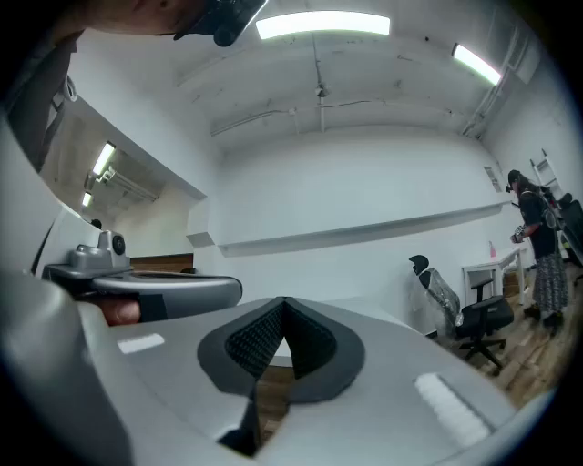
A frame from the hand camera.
point column 329, row 215 depth from viewpoint ... 1.4 metres.
point column 271, row 111 depth estimate ... 1.5 metres.
range to point column 265, row 276 ... 1.5 metres.
point column 290, row 205 depth from viewpoint ... 1.5 metres.
